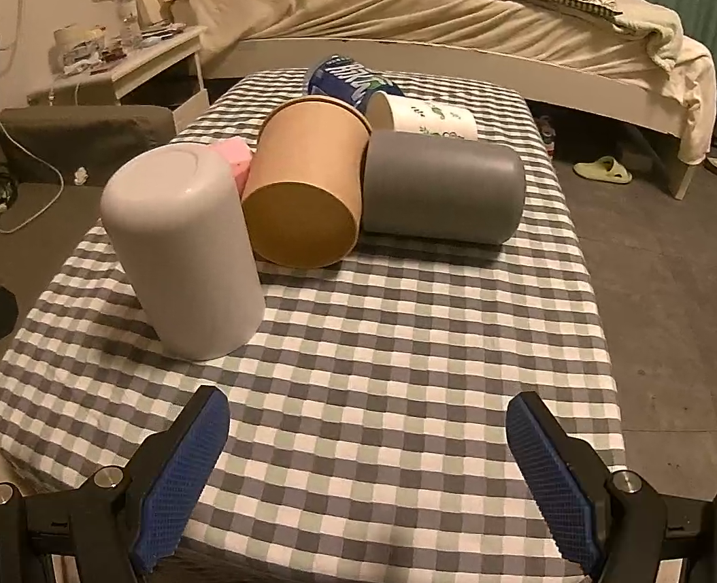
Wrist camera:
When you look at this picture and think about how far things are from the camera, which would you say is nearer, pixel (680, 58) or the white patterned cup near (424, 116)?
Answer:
white patterned cup near (424, 116)
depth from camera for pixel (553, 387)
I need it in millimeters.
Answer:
206
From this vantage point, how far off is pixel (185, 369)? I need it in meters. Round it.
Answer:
0.22
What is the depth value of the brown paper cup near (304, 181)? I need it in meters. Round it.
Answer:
0.22
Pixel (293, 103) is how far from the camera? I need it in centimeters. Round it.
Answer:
26
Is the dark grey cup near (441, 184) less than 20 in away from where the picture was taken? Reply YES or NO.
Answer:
YES
